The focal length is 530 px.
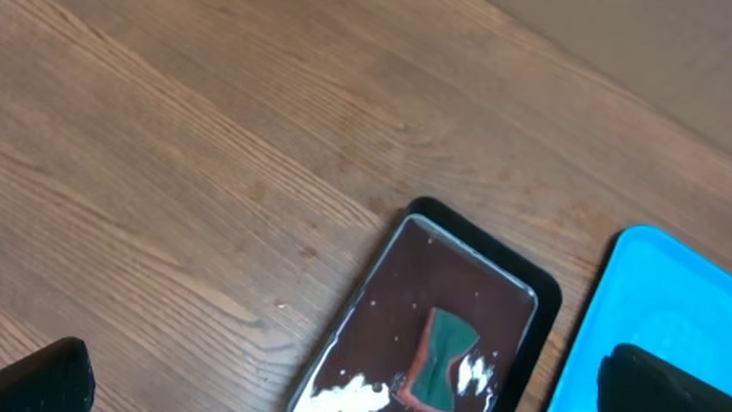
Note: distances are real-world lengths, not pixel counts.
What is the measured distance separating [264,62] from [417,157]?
0.216 metres

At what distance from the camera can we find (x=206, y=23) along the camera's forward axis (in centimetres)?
62.1

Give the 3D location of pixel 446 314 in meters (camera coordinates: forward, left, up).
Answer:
(0.554, -0.083, -0.112)

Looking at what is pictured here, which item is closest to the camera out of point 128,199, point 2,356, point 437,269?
point 2,356

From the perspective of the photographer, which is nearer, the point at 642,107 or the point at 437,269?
the point at 437,269

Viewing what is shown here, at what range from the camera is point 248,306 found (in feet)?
1.689

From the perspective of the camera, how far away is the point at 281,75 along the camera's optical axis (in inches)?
24.36

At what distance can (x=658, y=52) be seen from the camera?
0.678 metres

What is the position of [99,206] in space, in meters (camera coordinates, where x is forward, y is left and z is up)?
(0.515, 0.267, 0.000)

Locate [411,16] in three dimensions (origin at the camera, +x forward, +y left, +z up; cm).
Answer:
(69.8, -6.0, 25.4)

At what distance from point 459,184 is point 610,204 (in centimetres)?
19.8

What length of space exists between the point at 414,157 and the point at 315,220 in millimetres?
144

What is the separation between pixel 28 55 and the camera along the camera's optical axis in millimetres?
554

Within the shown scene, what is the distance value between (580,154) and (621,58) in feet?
0.505

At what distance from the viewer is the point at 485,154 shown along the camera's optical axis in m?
0.645

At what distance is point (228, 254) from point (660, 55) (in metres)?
0.593

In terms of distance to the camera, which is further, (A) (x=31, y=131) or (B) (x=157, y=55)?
(B) (x=157, y=55)

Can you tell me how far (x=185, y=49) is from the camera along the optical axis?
60.1 centimetres

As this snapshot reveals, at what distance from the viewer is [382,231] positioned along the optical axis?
1.888 feet

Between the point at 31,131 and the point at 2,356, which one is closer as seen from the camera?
the point at 2,356

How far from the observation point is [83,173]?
52.2cm

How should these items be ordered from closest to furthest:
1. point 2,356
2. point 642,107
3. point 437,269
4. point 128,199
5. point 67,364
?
point 67,364
point 2,356
point 128,199
point 437,269
point 642,107

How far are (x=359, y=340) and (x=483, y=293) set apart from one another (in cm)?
14.7
